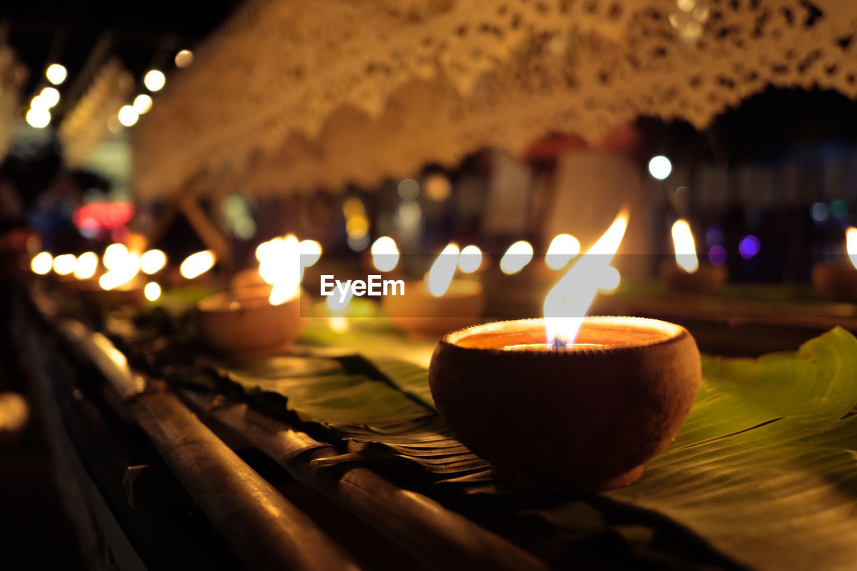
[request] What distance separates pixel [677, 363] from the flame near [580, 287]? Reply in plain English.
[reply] As the crow flies, pixel [677, 363] to the flame near [580, 287] is 4.1 cm.
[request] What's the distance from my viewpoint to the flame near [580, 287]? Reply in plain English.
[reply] Along the camera's viewing axis, the flame near [580, 287] is 27.5 cm out.
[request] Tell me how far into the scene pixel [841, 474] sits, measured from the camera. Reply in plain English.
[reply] Pixel [841, 474] appears at a camera distance of 25.7 cm.
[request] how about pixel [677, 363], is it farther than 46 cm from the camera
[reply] No
